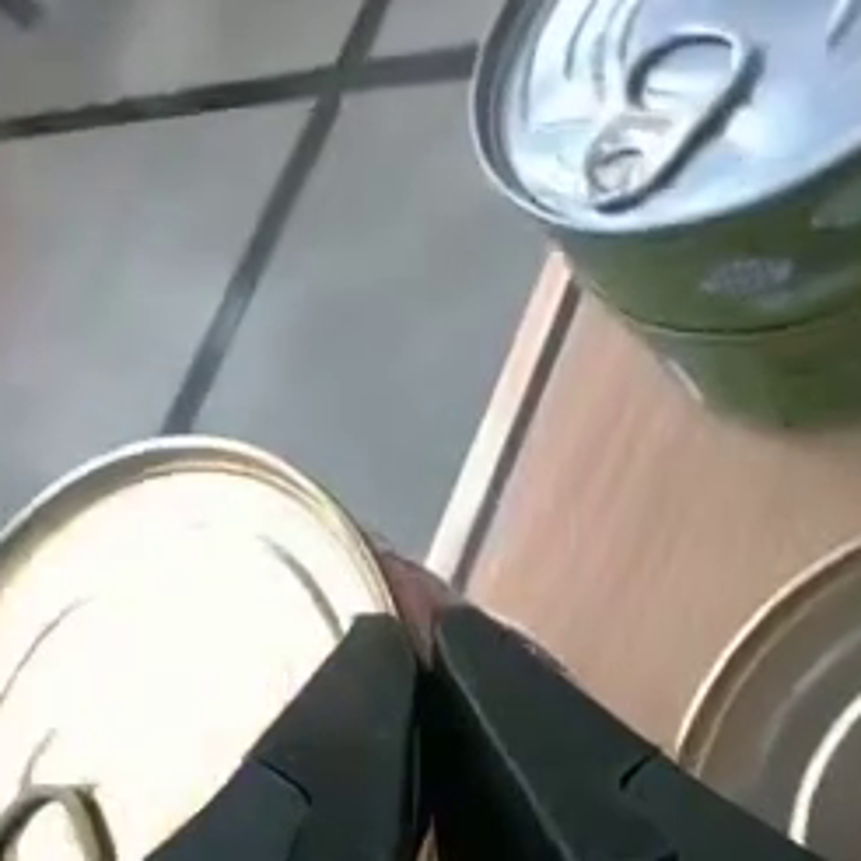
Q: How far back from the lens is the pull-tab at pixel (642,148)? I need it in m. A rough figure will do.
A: Its depth is about 0.16 m.
